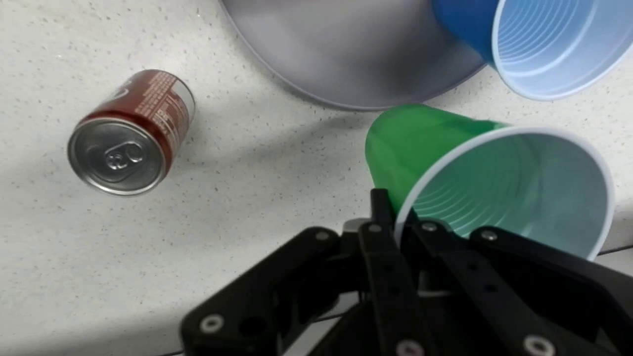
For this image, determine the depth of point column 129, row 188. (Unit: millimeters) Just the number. 228
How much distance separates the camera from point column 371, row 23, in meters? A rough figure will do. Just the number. 0.29
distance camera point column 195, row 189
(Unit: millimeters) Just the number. 353
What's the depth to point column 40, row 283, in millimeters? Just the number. 389
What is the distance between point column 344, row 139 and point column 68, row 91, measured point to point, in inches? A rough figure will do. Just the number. 9
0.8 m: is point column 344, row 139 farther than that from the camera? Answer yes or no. no
